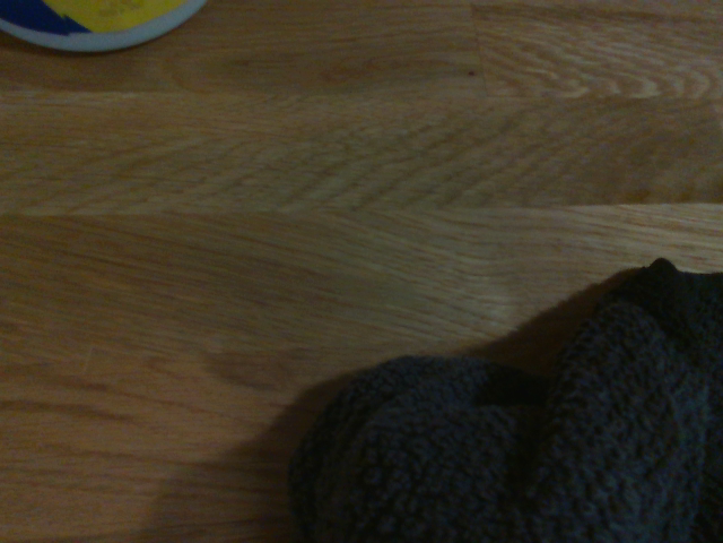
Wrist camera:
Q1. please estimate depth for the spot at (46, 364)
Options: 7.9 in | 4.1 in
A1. 7.9 in

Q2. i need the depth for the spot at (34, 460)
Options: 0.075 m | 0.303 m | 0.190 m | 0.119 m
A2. 0.190 m

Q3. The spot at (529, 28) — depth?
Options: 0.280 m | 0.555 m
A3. 0.280 m

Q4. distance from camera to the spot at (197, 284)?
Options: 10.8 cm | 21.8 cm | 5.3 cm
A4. 21.8 cm

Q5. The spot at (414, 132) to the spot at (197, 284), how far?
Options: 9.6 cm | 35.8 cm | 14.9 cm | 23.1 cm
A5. 9.6 cm

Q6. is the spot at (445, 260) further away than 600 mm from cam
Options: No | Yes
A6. No

